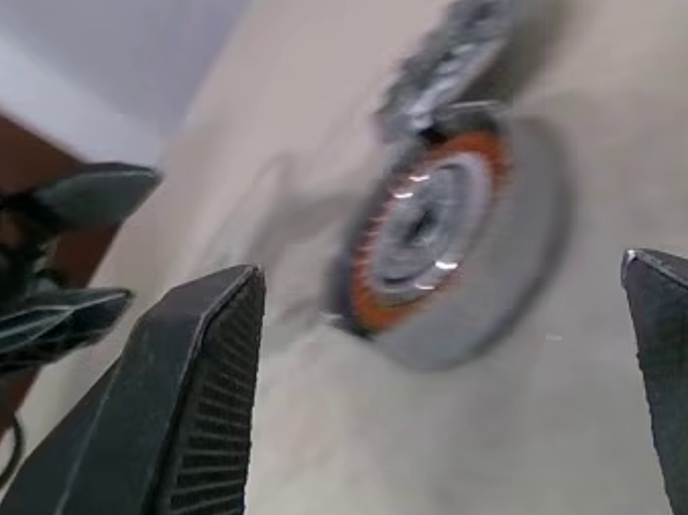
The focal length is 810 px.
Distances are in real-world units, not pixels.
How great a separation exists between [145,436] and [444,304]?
180 millimetres

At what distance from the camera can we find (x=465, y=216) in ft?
0.822

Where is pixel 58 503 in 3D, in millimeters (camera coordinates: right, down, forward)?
(-22, 19, 63)

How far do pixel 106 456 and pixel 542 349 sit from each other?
18.1 cm

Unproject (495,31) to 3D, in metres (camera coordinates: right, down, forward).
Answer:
(0.056, -0.082, 0.286)

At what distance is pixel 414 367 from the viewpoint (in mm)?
274

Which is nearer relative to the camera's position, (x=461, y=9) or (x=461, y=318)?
(x=461, y=318)

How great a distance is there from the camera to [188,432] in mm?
70

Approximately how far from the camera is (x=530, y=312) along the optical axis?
243 mm

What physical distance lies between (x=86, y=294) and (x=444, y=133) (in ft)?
0.524

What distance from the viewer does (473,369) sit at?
0.834 feet

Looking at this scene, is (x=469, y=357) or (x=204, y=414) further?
(x=469, y=357)

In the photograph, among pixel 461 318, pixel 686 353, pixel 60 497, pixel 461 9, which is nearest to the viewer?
pixel 60 497

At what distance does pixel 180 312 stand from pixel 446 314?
16.8 centimetres

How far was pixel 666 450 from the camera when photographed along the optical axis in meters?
0.092

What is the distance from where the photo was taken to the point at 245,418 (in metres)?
0.090

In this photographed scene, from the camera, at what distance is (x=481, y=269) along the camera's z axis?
231 mm

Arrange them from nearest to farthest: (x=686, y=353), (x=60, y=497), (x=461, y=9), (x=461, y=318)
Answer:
(x=60, y=497) < (x=686, y=353) < (x=461, y=318) < (x=461, y=9)

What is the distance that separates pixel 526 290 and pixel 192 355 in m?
0.178

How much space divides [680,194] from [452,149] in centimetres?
9.3

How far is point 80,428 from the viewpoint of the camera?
6.9cm

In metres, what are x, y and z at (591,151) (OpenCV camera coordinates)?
(0.080, -0.034, 0.254)
